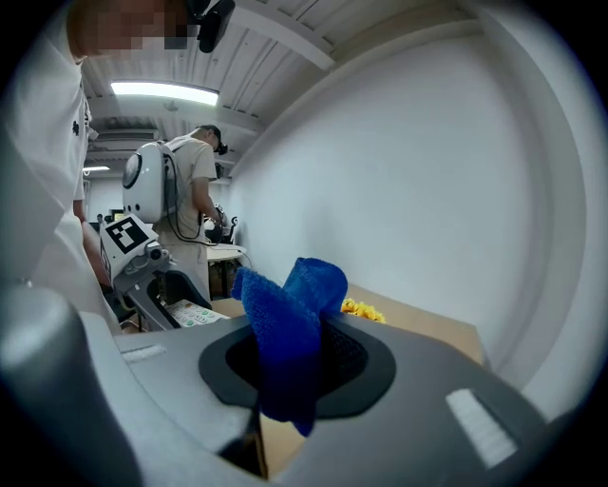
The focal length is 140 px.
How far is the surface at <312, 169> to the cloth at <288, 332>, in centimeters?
134.1 cm.
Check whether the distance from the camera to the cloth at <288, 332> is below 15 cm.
Yes.
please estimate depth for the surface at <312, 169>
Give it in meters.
1.218 m.
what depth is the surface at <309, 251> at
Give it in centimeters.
128.1 cm.
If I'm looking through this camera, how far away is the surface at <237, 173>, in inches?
129.4 in.
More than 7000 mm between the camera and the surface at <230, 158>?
No.
